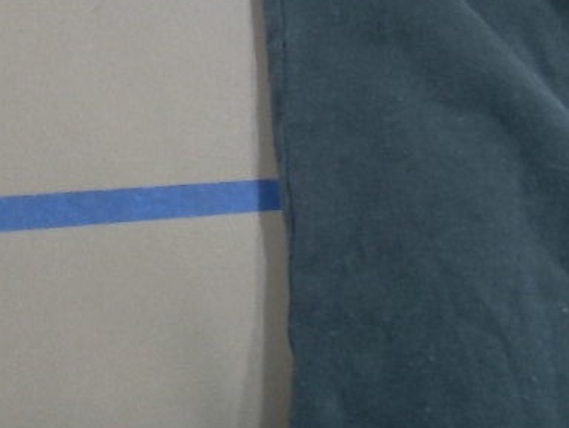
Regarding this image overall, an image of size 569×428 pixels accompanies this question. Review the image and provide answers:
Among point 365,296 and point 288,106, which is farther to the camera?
point 288,106

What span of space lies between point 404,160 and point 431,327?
0.05 metres

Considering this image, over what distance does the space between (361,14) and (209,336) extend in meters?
0.10

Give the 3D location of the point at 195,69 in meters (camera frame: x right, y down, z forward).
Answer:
(-0.025, -0.041, 0.198)

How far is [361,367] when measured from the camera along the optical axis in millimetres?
167

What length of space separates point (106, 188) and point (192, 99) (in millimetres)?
35

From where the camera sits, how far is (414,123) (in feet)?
0.63

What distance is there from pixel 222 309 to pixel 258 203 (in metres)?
0.03

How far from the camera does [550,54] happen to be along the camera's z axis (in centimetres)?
22.1

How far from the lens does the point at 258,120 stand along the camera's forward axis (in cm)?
19.5

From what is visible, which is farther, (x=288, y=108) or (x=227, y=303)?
(x=288, y=108)

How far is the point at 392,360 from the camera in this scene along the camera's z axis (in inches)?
6.55

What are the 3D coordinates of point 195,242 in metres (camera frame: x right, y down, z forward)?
(-0.023, 0.007, 0.179)

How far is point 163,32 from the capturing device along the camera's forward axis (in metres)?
0.20

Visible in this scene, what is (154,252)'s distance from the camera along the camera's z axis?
17.6cm

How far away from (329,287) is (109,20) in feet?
0.33

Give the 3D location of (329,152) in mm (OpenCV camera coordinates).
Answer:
(13, -17, 190)

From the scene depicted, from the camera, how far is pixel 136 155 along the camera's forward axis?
7.32 inches

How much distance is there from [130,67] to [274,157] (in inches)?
1.90

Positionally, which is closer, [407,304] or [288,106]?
[407,304]

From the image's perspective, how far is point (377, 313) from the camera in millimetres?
171
